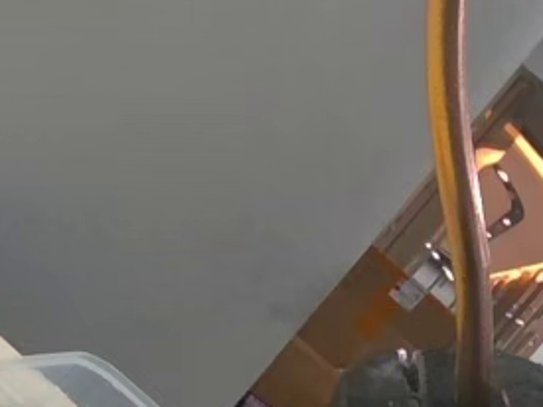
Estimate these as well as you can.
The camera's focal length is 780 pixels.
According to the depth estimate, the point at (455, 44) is 6.9 cm from the camera.
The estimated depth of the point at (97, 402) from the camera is 45.3 cm.
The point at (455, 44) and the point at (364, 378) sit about 3.2 cm from each other.
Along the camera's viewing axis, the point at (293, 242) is 86.3 cm out.
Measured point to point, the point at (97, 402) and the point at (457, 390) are 40.9 cm apart.
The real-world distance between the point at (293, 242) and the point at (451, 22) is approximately 79.7 cm.
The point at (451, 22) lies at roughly 6.8 cm from the camera.
